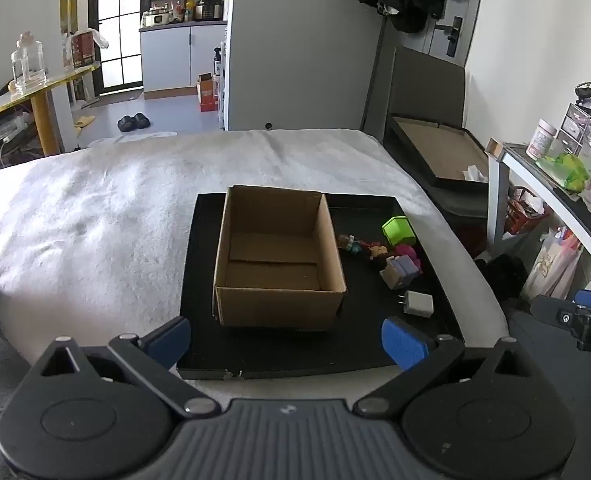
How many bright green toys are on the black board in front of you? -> There is one bright green toy on the board.
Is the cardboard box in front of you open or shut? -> The cardboard box is open at the top.
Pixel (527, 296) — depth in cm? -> 67.9 cm.
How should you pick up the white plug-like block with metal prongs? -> Grip its white body, not the prongs.
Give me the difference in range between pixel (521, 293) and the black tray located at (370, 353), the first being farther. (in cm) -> 31.6 cm.
